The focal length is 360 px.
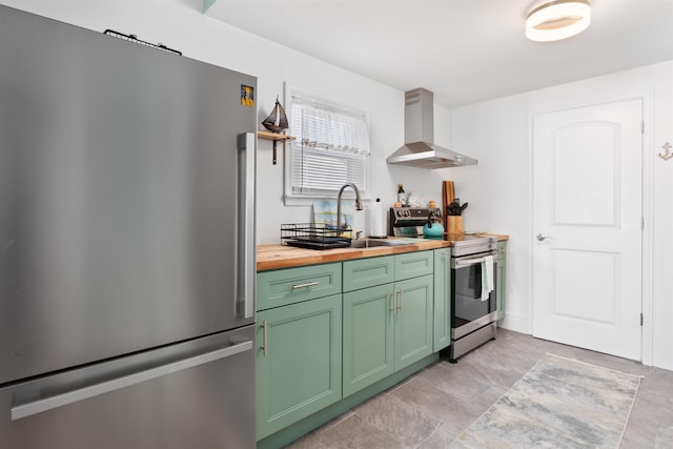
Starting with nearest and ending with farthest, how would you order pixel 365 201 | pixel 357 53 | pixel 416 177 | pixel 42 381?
pixel 42 381 < pixel 357 53 < pixel 365 201 < pixel 416 177

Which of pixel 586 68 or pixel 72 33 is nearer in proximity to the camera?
pixel 72 33

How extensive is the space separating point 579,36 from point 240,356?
2.86m

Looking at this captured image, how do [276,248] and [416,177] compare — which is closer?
[276,248]

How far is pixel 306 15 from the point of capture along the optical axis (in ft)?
6.93

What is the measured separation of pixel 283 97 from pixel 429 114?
5.35ft

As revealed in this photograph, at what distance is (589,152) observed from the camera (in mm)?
3154

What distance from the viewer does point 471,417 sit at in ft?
6.88

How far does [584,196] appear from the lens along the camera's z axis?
3.19 meters

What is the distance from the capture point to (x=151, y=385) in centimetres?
122

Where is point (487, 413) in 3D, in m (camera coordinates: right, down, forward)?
(0.90, 1.13, 2.14)

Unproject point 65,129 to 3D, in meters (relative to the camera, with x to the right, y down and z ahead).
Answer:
(-0.80, -0.28, 1.05)

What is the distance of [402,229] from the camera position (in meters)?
3.33

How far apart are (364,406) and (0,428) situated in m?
1.74

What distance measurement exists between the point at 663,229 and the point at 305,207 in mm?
2796

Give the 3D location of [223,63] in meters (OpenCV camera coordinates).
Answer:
(-0.70, -0.99, 2.21)

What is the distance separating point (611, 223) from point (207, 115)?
3.32 m

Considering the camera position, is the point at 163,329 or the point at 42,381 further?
the point at 163,329

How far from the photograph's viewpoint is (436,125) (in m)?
3.92

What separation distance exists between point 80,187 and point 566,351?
3663 mm

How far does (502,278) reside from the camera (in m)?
3.54

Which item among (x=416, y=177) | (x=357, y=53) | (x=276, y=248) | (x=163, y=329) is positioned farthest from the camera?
(x=416, y=177)

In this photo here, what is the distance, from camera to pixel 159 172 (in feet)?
4.02
